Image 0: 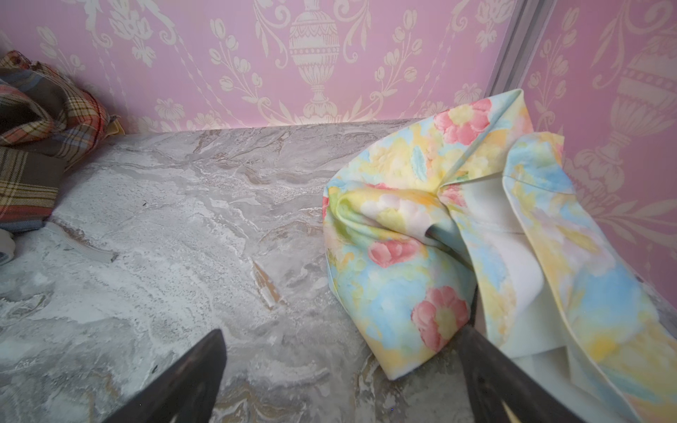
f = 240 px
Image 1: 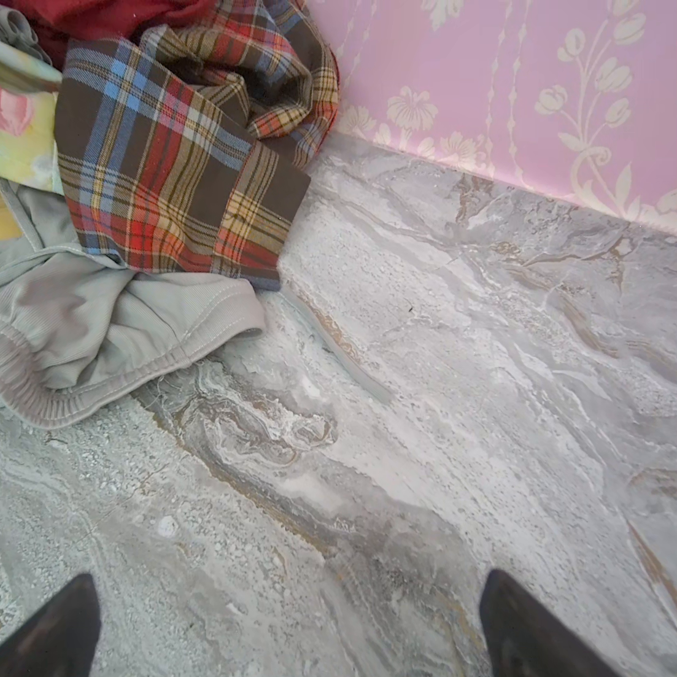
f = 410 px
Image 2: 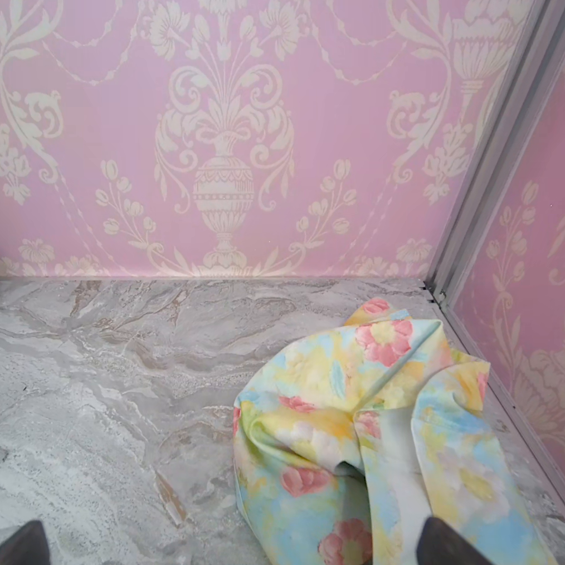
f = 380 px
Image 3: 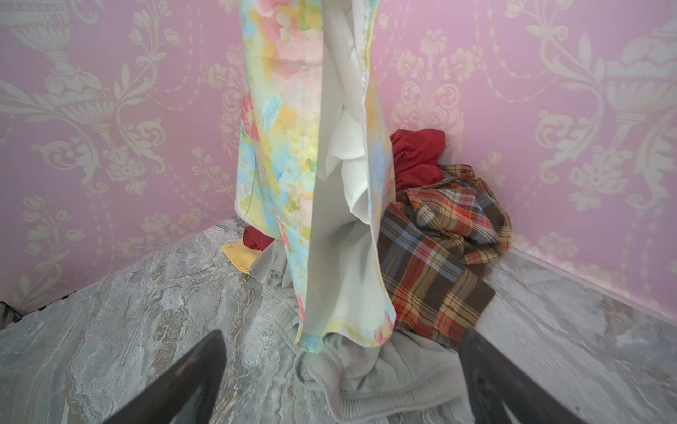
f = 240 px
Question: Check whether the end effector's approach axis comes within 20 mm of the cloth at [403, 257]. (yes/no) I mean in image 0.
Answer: no

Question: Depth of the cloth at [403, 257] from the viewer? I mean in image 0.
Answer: ~166 mm

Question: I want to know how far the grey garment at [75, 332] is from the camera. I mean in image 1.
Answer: ~250 mm

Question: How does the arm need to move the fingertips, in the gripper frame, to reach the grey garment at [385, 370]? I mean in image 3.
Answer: right by 55 mm / down by 200 mm / forward by 107 mm

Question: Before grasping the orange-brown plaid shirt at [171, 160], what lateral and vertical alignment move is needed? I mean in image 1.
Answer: left by 73 mm / up by 74 mm

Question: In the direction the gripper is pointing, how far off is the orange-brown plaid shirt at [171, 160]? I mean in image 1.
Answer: ~242 mm

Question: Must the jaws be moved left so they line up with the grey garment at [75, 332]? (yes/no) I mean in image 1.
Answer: yes

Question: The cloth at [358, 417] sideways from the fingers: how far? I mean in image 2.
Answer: right by 106 mm

